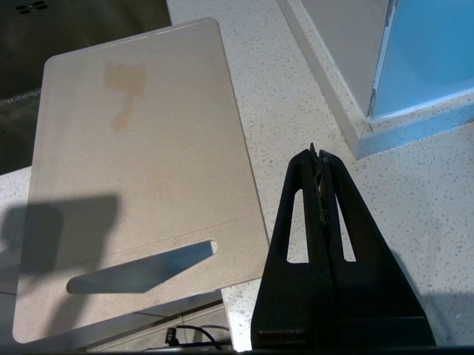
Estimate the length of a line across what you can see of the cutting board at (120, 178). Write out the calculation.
Real size ≈ 25.6 cm
Edges: (29, 200), (246, 150)
Size in pixels = √((246 - 29)² + (200 - 150)²) = 223 px
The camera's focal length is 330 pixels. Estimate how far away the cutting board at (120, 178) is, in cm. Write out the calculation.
Depth = focal length × real size / size in pixels = 330 × 25.6 / 223 = 37.9 cm
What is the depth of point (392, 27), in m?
0.227
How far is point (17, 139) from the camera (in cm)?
69.5
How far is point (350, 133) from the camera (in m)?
0.346
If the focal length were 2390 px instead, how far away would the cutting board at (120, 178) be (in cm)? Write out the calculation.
Depth = focal length × real size / size in pixels = 2390 × 25.6 / 223 = 274.4 cm
